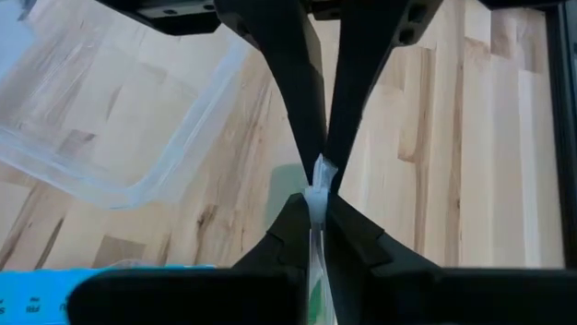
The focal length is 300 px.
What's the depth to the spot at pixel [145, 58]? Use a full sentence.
Along the camera's viewing axis, the spot at pixel [145, 58] is 37.3cm out.
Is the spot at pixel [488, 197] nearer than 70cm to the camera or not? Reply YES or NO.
YES
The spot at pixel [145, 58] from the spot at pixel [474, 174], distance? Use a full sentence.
The estimated distance from the spot at pixel [474, 174] to the spot at pixel [145, 58] is 44.9cm.
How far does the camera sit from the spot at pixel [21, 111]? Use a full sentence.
Along the camera's viewing axis, the spot at pixel [21, 111] is 33.5cm out.
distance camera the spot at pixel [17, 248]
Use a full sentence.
Relative to the camera, the spot at pixel [17, 248] sits at a depth of 29.6cm.
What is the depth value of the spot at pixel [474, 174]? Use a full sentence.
The spot at pixel [474, 174] appears at a camera distance of 39.2cm.
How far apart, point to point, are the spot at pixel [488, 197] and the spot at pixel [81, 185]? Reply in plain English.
Straight-line distance, the spot at pixel [488, 197] to the spot at pixel [81, 185]: 48.9cm.
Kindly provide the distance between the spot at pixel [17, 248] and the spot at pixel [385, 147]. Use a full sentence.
The distance of the spot at pixel [17, 248] from the spot at pixel [385, 147] is about 42.0cm.
